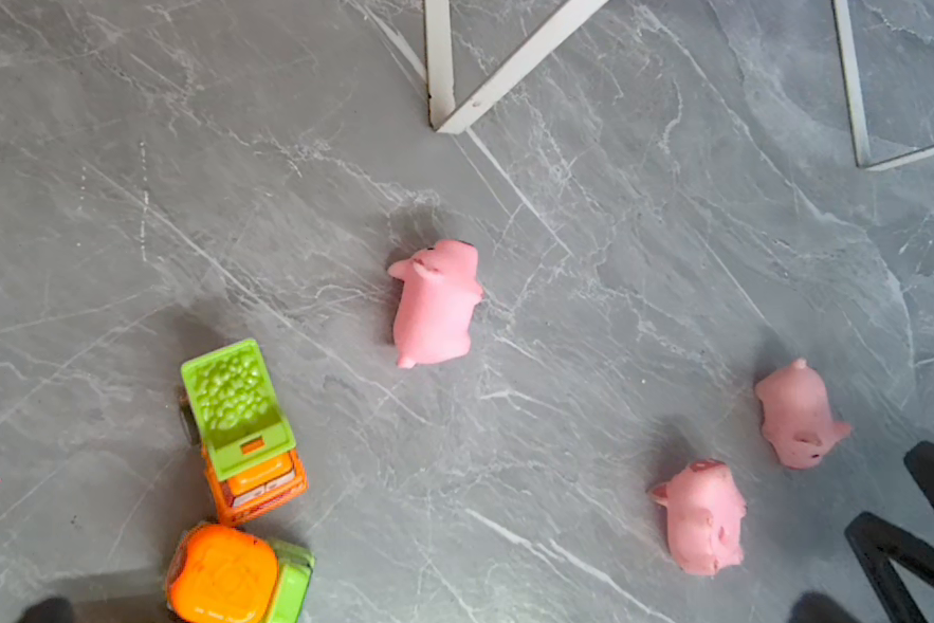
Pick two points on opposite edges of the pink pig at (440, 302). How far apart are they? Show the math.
Physical size ≈ 3.1 cm
Edges: (398, 306), (482, 299)
Size in the image = √((482 − 398)² + (306 − 299)²) = 84 px
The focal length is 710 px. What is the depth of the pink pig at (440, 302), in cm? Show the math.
Distance from the camera = focal length × physical size / size in the image = 710 × 3.1 / 84 = 26.2 cm
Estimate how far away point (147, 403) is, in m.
0.24
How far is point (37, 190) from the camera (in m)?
0.24
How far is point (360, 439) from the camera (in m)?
0.27
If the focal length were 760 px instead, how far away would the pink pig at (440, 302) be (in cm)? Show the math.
Distance from the camera = focal length × physical size / size in the image = 760 × 3.1 / 84 = 28.0 cm
